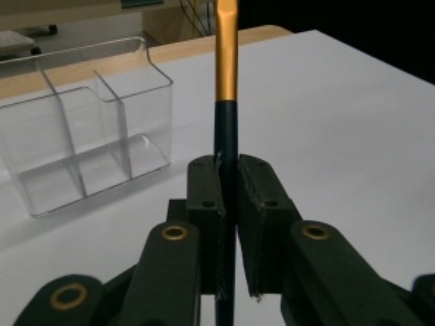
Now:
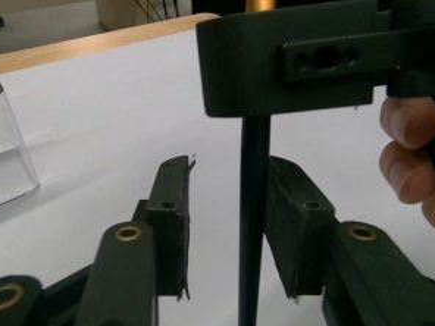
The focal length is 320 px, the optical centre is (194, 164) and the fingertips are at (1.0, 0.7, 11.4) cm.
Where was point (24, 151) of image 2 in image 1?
[168, 132]
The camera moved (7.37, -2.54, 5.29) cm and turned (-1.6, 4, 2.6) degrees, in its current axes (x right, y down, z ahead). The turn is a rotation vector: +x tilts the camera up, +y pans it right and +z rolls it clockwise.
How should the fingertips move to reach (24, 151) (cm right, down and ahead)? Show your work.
Same point in image 1: (168, 132)
Lens distortion: small
Without the rotation = (168, 132) rotated by (1.6, -4, -2.6) degrees = (144, 124)
Shift in x = 144 - 24 = 120 px
Pixels from centre = 144 - 194 = -50 px
Depth = (focal length * move right - pixels from centre * move ahead) / shift = (320 * 7.37 - (-50) * 5.29) / 120 = (2358.4 - (-264.5)) / 120 = 2622.9 / 120 = 21.9 cm
Right of the camera = (x - centre x) * depth / focal length = (24 - 194) * 21.9 / 320 = -11.6 cm
Down from the camera = (y - centre y) * depth / focal length = (151 - 164) * 21.9 / 320 = -0.9 cm
Offset = (right, down, depth) - fingertips = (-11.6, -0.9, 21.9) - (1.0, 0.7, 11.4) = (-12.6, -1.6, 10.5) cm
Between the fingers? no
